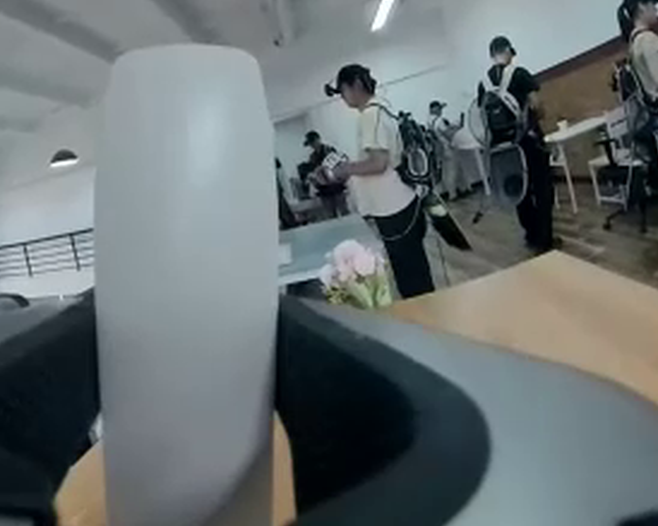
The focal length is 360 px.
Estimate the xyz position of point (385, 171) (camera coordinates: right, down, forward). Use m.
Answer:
(0.327, -0.488, 2.072)

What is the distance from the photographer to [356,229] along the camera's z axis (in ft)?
7.80

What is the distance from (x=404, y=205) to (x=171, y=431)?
84.09 inches

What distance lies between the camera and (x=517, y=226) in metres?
3.88

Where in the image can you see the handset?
(186, 284)

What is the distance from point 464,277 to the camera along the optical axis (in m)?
3.24

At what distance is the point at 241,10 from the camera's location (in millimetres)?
4131

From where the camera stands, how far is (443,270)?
3.54 m

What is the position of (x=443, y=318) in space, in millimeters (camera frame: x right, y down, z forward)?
(298, 149, 1042)

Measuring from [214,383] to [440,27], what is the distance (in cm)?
705.1

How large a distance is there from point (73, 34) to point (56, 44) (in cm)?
31.4

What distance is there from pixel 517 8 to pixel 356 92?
3.31 m

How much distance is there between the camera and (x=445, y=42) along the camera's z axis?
5679 mm

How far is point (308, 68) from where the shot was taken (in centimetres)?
575.7

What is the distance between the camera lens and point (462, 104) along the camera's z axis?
19.605ft

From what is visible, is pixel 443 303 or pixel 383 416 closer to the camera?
pixel 383 416

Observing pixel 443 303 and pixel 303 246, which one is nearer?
pixel 443 303
